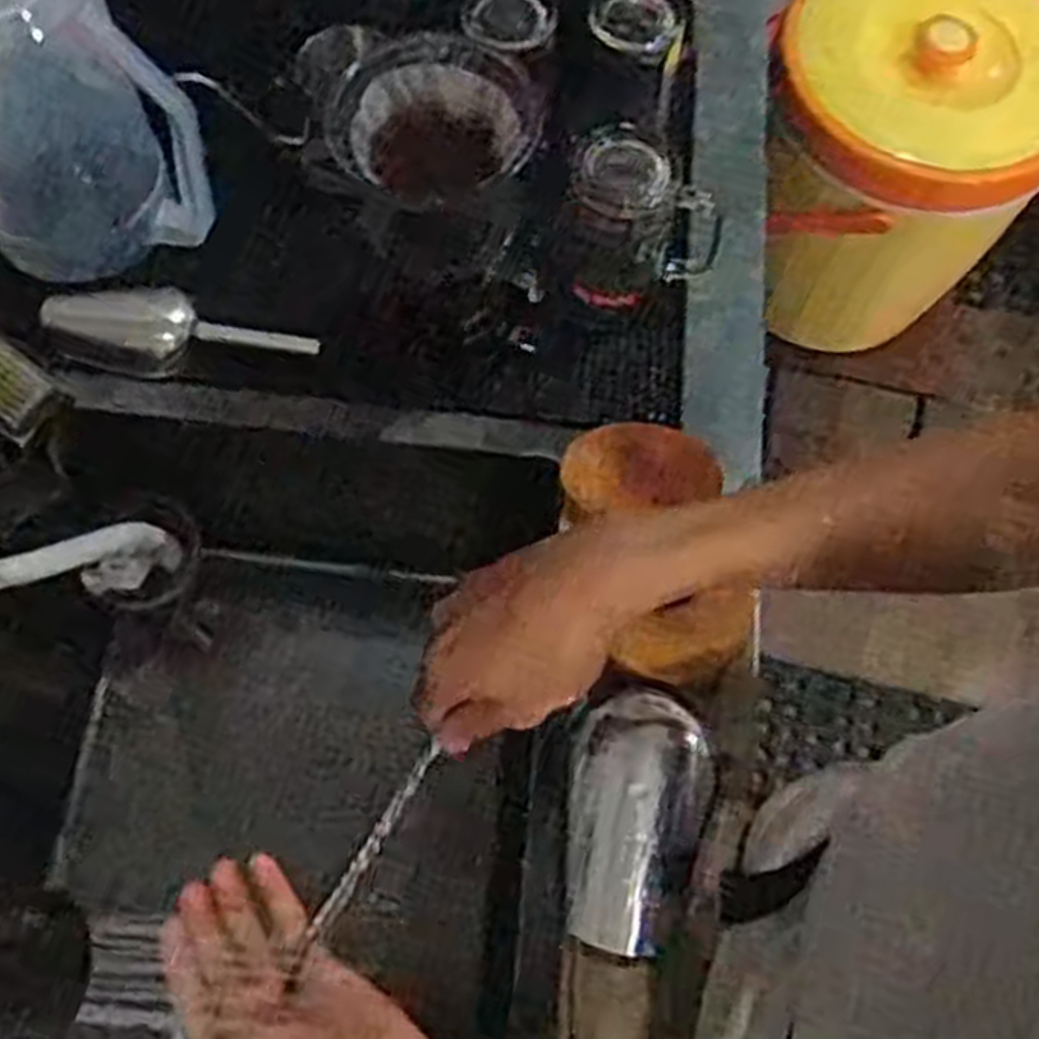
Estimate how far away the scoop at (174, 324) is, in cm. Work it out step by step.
Endpoints: (49, 338), (319, 340)
Physical span ≈ 18.1 cm
Span in the image = √((319 - 49)² + (340 - 338)²) = 270 px
Focal length ≈ 1150 px
Distance from the camera = focal length · physical span / span in the image = 1150 · 18.1 / 270 = 77.1 cm
